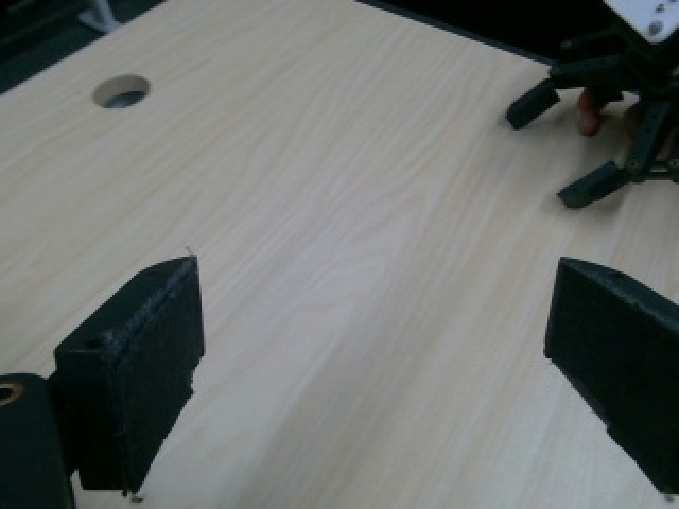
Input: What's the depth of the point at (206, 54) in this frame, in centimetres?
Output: 44.0 centimetres
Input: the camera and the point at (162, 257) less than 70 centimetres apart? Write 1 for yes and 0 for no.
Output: 1
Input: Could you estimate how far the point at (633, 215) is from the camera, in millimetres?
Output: 328 millimetres
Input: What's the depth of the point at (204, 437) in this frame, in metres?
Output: 0.239 metres
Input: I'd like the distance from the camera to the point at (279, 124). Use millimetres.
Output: 382 millimetres
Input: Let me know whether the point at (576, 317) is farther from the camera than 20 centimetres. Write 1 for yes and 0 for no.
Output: 0
